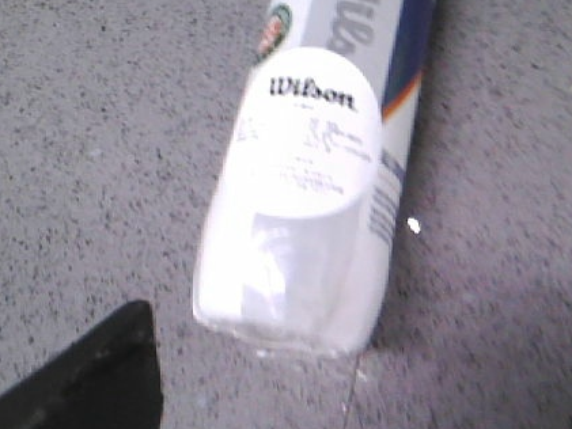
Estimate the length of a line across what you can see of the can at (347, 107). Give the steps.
True size: about 7.1 cm
Endpoints: (245, 89), (413, 120)
Size in the image = sqrt((413 - 245)^2 + (120 - 89)^2) = 171 px
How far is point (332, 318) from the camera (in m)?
0.235
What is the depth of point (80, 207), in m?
0.328
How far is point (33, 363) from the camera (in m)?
0.298
